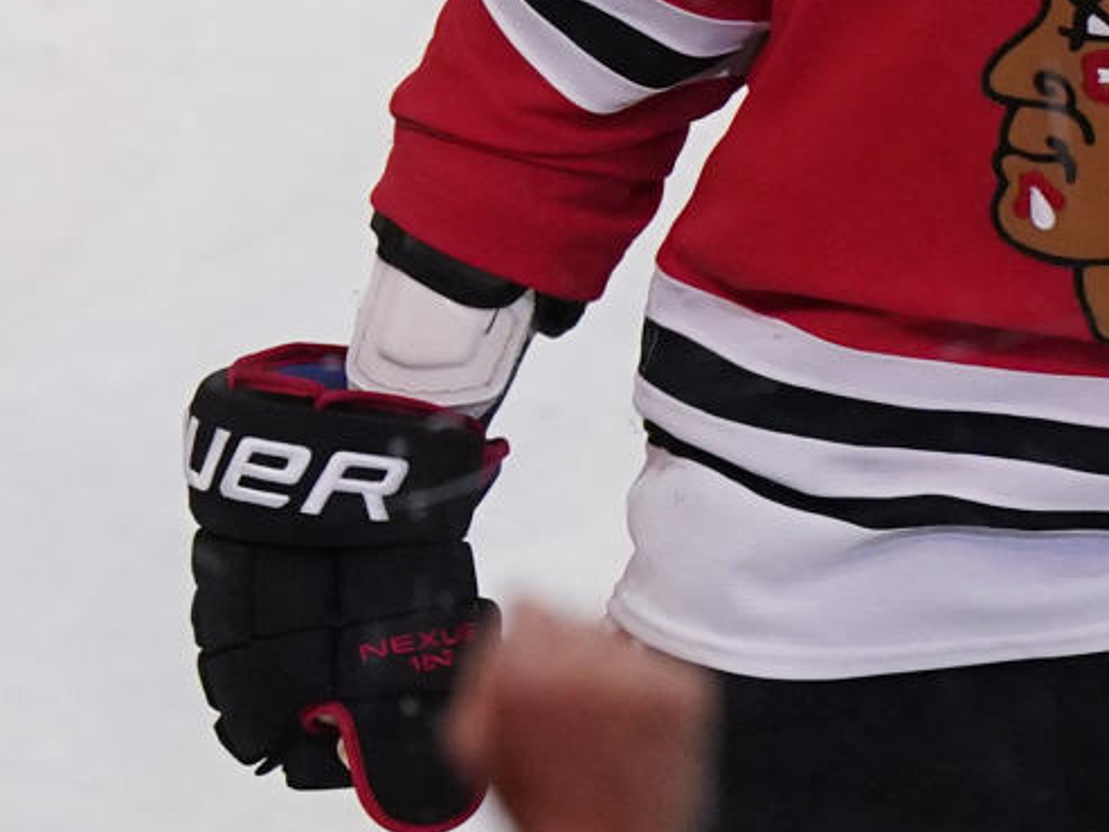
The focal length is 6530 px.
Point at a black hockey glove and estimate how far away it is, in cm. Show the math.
Pixel: (338, 579)
Edge pixels: (300, 351), (383, 826)
Span in the image = √((383 - 300)² + (826 - 351)²) = 482 px
Physical span ≈ 30.8 cm
Distance = focal length × physical span / span in the image = 6530 × 30.8 / 482 = 417.3 cm
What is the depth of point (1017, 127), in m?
3.97
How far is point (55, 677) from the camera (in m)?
4.94
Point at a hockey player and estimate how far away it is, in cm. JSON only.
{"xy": [1017, 142], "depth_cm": 397.7}
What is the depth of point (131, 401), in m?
5.13
